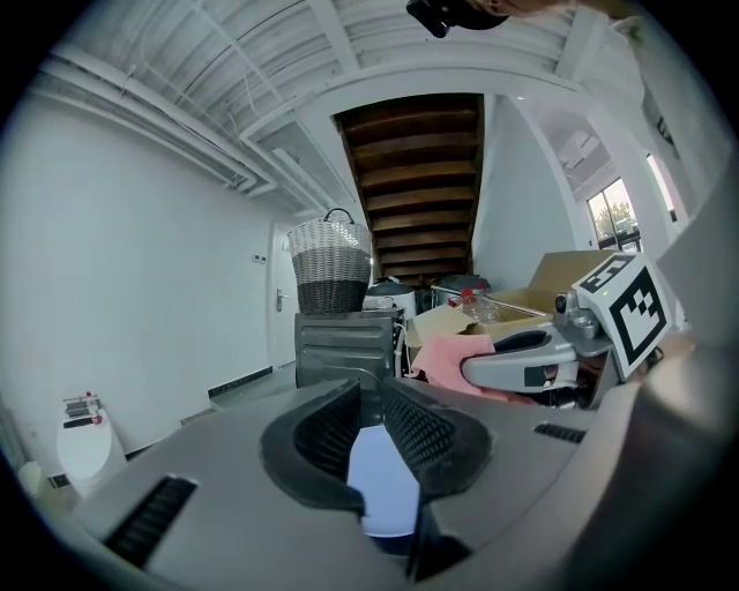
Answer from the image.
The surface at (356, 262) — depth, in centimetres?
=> about 76.8 cm
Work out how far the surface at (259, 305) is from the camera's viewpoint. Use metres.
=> about 2.001 m
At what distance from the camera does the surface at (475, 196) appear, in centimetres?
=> about 156.9 cm
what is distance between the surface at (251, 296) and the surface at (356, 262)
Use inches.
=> about 70.2 in
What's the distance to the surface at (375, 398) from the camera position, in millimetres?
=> about 541 mm
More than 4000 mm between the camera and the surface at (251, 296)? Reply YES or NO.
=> NO
